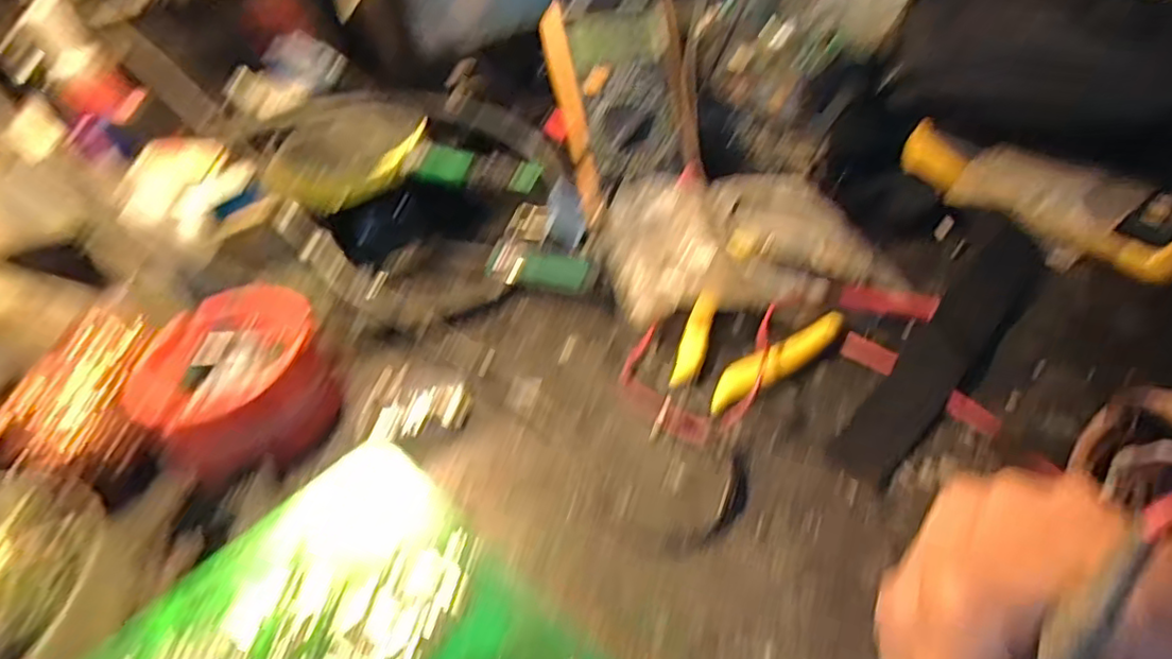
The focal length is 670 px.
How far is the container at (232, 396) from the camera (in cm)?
34.5
